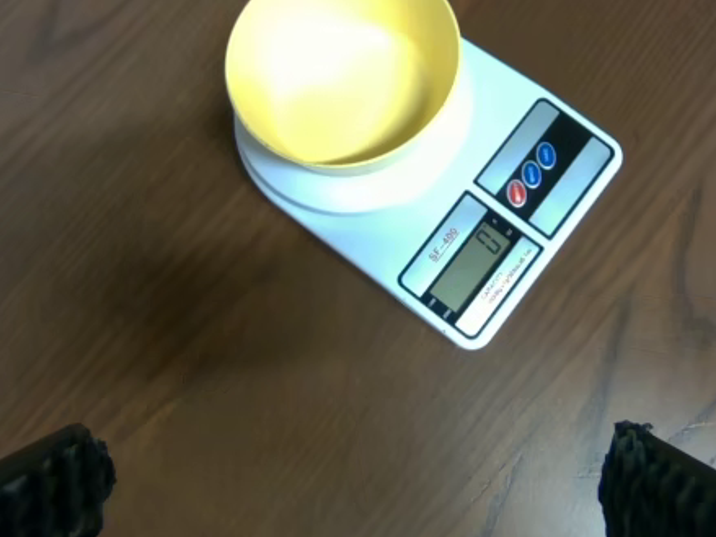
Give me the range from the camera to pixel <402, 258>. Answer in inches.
It's 11.9 in away.

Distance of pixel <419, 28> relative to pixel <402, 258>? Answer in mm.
Best guess: 126 mm.

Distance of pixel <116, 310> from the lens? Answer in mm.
It's 336 mm away.

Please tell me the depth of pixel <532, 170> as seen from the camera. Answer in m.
It's roughly 0.307 m from the lens.

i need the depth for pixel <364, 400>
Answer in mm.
Estimated at 307 mm.

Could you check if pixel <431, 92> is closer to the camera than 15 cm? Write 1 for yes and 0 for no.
0

